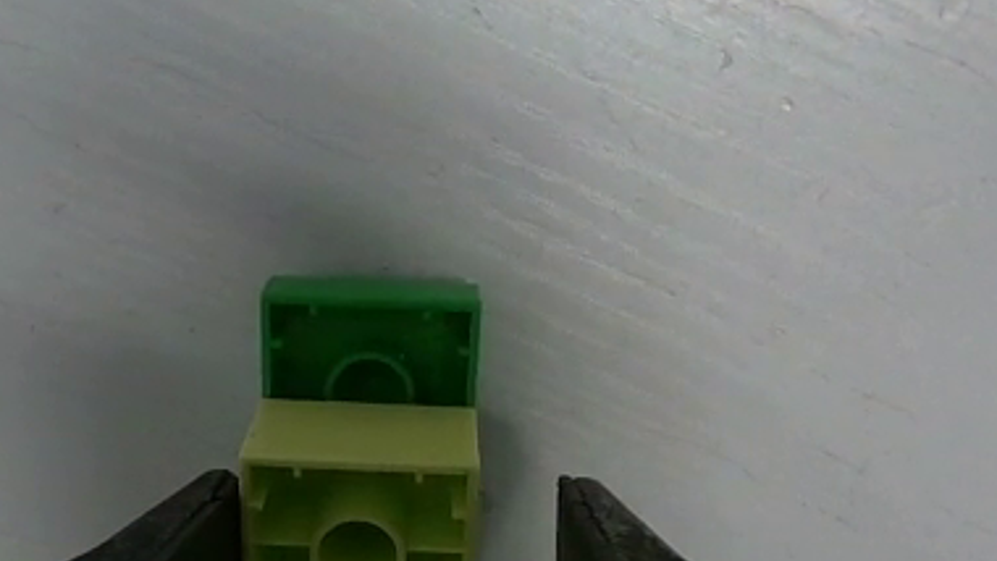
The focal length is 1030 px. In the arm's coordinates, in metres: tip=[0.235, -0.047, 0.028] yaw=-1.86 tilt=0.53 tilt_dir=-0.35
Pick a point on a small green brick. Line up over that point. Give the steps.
Small green brick: pixel (358, 491)
Spot straight below the gripper: (397, 500)
Offset right in the picture ≈ -0.006 m
Offset up in the picture ≈ 0.006 m
Picture right, in the arm's axes = (cos(yaw), sin(yaw)) = (cos(-1.86), sin(-1.86)) = (-0.285, -0.958)
Picture up, in the arm's axes = (-sin(yaw), cos(yaw)) = (0.958, -0.285)
Move = offset right × picture right + offset up × picture up = -0.006 × (-0.285, -0.958) + 0.006 × (0.958, -0.285) = (0.007, 0.004) m
Target = tip + move = (0.235, -0.047) + (0.007, 0.004) = (0.242, -0.043) m
Distance to move = √(0.007² + 0.004²) = 0.008 m
Lined up before the move (within 0.02 m)? 0.008 < 0.02, so yes
